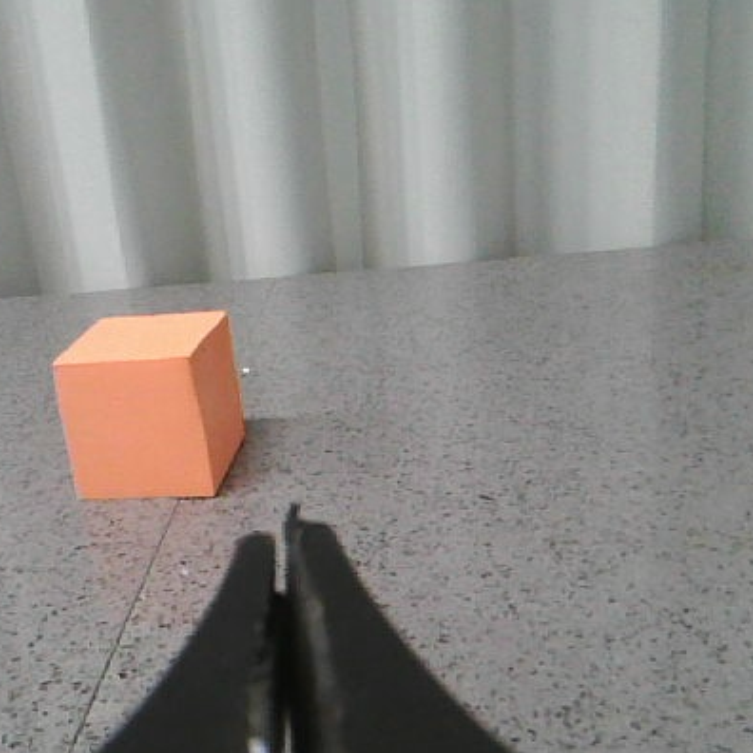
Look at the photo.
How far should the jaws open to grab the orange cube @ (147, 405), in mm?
82
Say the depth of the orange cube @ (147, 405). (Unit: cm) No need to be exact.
38
